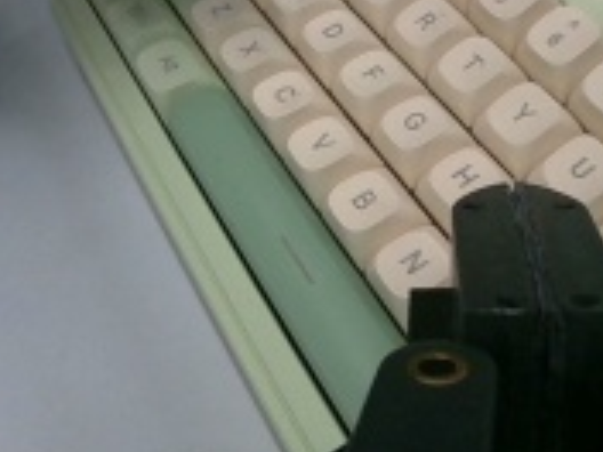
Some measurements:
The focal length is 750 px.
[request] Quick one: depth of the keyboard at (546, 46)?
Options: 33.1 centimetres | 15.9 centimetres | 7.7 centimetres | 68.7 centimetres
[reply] 15.9 centimetres
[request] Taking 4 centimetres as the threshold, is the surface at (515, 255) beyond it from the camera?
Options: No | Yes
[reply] Yes
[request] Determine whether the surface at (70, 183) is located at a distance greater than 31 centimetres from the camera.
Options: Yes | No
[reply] No
